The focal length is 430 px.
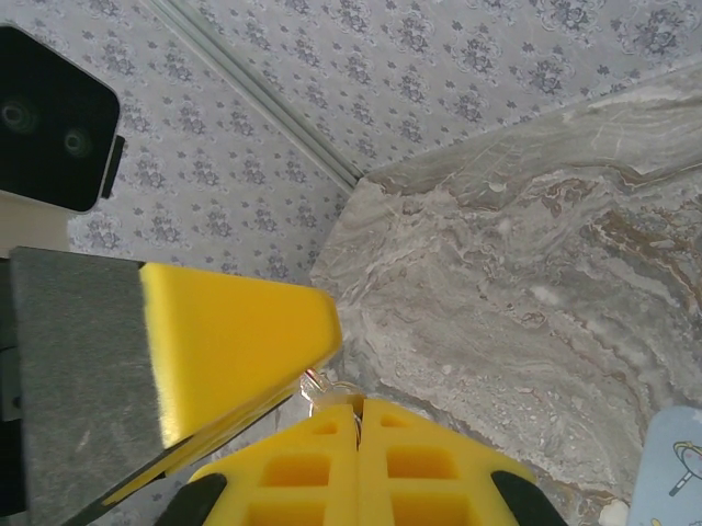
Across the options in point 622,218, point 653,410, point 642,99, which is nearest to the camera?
point 653,410

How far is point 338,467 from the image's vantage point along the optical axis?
66 millimetres

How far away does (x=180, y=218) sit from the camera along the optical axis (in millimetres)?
682

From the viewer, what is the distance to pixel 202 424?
0.079m

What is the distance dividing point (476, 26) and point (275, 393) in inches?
21.18

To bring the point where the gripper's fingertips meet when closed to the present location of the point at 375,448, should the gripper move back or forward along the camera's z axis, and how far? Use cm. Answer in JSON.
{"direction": "back", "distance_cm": 2.2}

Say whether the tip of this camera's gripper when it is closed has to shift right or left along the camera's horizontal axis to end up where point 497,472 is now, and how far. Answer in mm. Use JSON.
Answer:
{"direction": "right", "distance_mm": 20}

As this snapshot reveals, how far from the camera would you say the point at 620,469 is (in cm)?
27.0

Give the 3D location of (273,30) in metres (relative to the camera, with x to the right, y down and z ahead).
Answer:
(-0.120, -0.355, 0.645)

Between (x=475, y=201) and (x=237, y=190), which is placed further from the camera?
(x=237, y=190)

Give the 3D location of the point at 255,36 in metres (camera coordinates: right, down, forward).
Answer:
(-0.154, -0.359, 0.673)

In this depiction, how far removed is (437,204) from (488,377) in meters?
0.280

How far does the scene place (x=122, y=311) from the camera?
83mm

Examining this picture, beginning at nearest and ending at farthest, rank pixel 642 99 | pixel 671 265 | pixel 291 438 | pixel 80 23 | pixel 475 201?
pixel 291 438
pixel 671 265
pixel 642 99
pixel 475 201
pixel 80 23

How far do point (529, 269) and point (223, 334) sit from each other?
383 mm

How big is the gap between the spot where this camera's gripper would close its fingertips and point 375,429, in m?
0.016

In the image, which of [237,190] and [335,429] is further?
[237,190]

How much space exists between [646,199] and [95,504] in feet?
1.407

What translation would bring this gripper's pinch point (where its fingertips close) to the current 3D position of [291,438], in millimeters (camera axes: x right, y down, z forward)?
(-12, -4, -18)

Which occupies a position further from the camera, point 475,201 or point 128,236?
point 128,236

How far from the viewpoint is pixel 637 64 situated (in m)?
0.458

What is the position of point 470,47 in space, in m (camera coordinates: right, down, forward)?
(0.146, -0.268, 0.528)

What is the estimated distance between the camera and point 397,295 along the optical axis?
21.05 inches

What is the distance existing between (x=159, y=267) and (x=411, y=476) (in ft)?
0.200

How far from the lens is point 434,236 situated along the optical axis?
552mm

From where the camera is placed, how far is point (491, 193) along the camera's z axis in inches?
20.49

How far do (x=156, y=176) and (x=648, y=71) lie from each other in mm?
657
